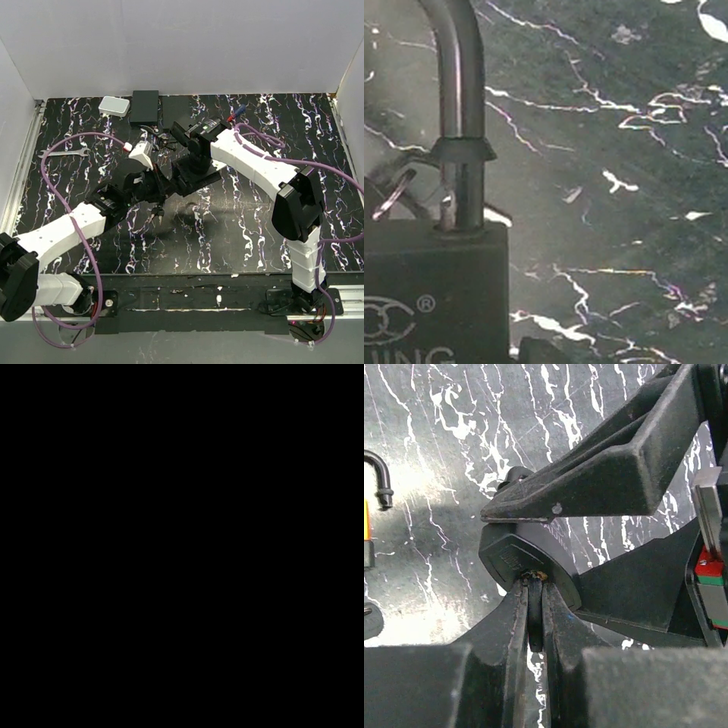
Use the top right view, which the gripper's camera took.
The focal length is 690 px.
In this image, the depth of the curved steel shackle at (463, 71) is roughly 4.7 in.
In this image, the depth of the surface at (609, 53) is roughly 9.1 in.
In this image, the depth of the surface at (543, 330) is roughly 13.6 in.
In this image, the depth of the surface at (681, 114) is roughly 9.8 in.
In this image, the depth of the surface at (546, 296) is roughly 12.8 in.
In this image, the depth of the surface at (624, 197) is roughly 10.9 in.
